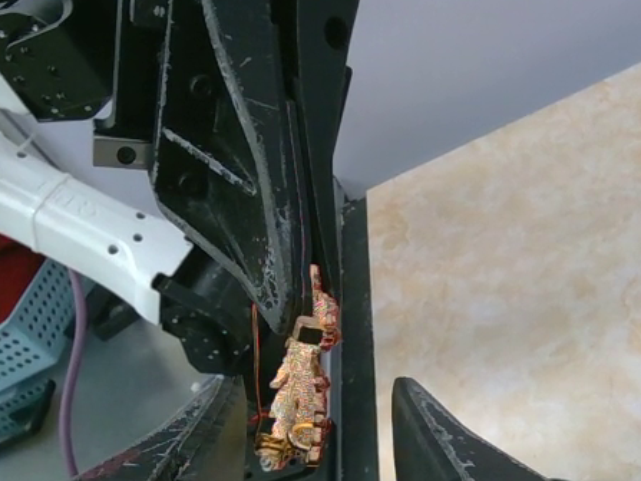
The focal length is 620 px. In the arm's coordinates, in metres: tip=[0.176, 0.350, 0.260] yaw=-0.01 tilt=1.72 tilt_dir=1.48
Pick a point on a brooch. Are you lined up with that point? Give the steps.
Brooch: at (303, 379)
Spot straight below the gripper: (315, 390)
Gap right in the image ≈ 0.005 m
Gap up in the image ≈ -0.011 m
Image right, in the arm's axes = (cos(yaw), sin(yaw)) = (cos(-0.01), sin(-0.01)) = (1.000, -0.010)
Image up, in the arm's axes = (-sin(yaw), cos(yaw)) = (0.010, 1.000)
Move = gap right * image right + gap up * image up = 0.005 * (1.000, -0.010) + (-0.011) * (0.010, 1.000) = (0.005, -0.011) m
Target = tip + move = (0.176, 0.350) + (0.005, -0.011) = (0.181, 0.339) m
Distance to move = sqrt(0.005^2 + (-0.011)^2) = 0.012 m
Lined up (within 0.02 m)? 0.012 < 0.02, so yes
